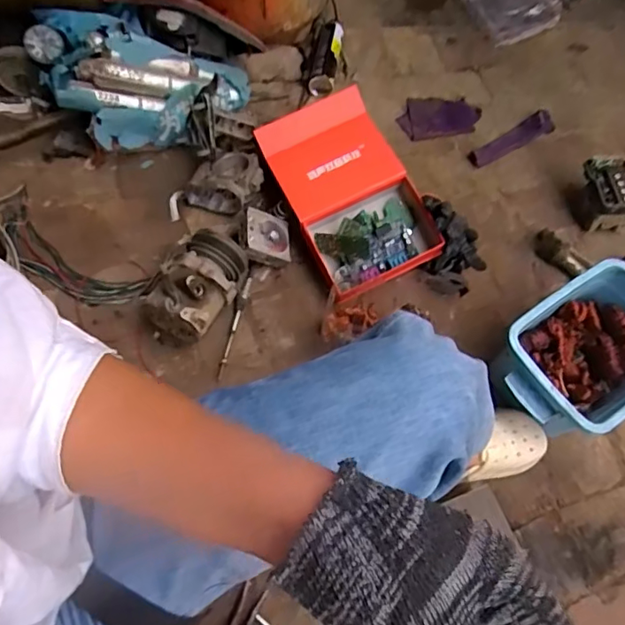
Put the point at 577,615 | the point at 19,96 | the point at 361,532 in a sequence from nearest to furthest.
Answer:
the point at 361,532 < the point at 577,615 < the point at 19,96

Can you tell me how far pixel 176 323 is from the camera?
0.830 meters

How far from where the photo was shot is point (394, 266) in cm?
92.5

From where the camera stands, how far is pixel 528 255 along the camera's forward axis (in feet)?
3.374

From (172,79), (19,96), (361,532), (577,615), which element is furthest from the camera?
(19,96)

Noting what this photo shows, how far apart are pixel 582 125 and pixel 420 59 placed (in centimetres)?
38.1

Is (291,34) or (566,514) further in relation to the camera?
(291,34)

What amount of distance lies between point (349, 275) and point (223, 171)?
31.1 cm

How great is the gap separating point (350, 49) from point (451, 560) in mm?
1201

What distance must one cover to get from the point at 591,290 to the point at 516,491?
34.4 centimetres

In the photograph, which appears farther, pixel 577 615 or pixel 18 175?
pixel 18 175

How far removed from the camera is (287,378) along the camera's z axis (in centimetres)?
44.9

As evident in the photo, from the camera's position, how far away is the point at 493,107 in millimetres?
1178

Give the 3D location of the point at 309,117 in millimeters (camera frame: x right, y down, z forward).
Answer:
(-6, -353, 988)

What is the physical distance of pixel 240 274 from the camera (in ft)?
3.098

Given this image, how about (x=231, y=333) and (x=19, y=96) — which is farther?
(x=19, y=96)

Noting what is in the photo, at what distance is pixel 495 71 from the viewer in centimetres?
122.9

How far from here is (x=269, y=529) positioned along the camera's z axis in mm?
241

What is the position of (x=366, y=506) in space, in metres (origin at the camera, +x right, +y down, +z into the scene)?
(0.022, 0.078, 0.220)

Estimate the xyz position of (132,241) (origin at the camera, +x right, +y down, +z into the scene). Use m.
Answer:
(-0.329, -0.130, 0.998)

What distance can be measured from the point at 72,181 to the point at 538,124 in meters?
0.944

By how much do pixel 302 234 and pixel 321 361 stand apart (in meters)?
0.563

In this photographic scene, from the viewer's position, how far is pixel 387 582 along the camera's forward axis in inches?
7.92
